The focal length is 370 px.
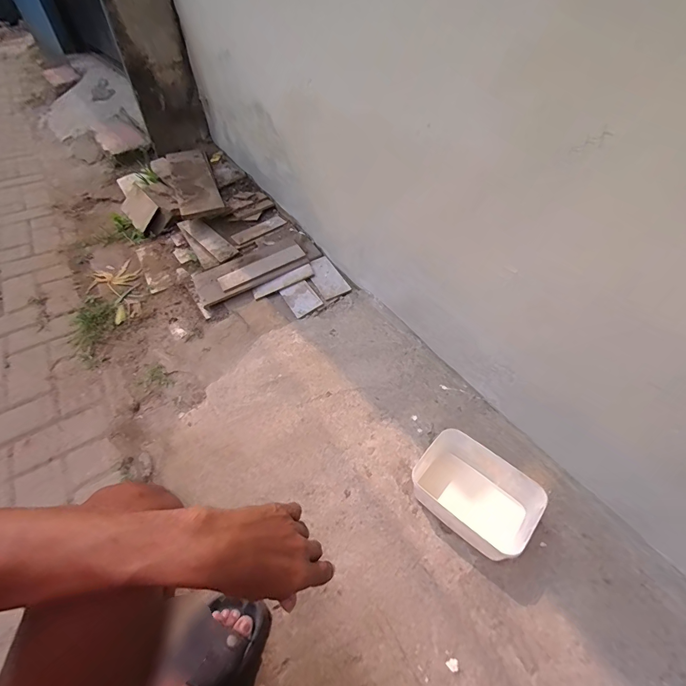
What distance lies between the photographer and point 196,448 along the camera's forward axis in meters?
0.836

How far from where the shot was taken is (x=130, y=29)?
136.6cm

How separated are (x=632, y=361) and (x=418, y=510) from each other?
43.1cm

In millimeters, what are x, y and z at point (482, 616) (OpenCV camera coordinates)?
(217, 425, 580)

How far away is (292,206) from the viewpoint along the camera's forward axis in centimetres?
131.2

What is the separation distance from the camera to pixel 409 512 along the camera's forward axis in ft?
2.262

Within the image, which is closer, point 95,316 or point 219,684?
point 219,684

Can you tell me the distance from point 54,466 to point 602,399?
1142 millimetres

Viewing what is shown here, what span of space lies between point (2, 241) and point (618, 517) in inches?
86.75

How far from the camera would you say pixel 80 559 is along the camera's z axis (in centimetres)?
25.9

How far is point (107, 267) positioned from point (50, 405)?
63.6cm

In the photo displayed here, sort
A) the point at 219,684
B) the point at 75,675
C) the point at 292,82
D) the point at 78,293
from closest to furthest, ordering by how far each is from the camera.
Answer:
the point at 75,675
the point at 219,684
the point at 292,82
the point at 78,293

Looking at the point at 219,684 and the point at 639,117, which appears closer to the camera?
the point at 639,117

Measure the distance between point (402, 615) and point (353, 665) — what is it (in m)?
0.099

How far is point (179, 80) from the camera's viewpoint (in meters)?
1.603

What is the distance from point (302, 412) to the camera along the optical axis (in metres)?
0.853

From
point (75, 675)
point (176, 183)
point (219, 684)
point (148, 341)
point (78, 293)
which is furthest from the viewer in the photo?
point (176, 183)

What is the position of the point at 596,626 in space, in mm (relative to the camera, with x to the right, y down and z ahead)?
(387, 431, 570)

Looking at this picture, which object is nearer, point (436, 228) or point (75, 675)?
point (75, 675)

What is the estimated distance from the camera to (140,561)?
26.5 cm

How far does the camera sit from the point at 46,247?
1493 mm

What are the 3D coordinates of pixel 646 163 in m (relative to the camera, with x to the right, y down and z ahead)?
(0.403, -0.238, 0.493)

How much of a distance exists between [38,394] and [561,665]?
1.257 metres
